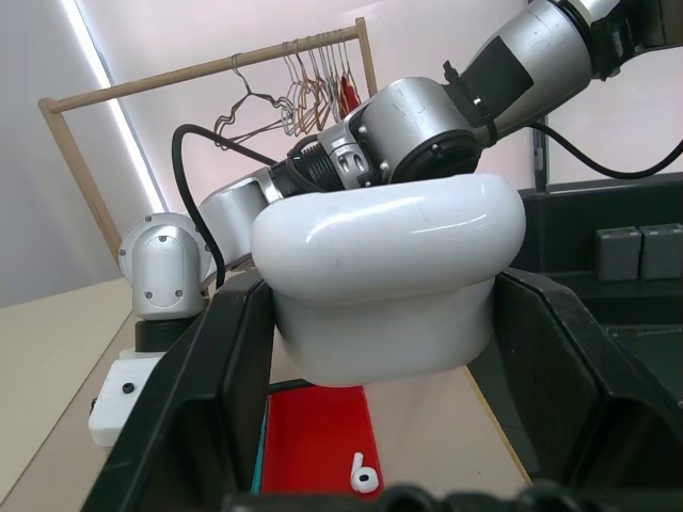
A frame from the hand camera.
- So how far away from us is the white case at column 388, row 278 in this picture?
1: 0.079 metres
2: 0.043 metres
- 1
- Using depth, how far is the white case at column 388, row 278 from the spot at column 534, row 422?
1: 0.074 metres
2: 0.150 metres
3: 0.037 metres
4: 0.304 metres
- 3
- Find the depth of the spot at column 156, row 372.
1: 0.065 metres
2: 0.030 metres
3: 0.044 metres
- 1
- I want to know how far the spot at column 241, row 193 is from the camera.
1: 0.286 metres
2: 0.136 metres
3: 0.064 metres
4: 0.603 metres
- 1
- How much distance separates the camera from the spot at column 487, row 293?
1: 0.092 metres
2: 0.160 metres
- 1
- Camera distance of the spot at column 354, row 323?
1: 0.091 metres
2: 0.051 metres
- 1
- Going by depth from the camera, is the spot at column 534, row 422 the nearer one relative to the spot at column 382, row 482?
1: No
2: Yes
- 2
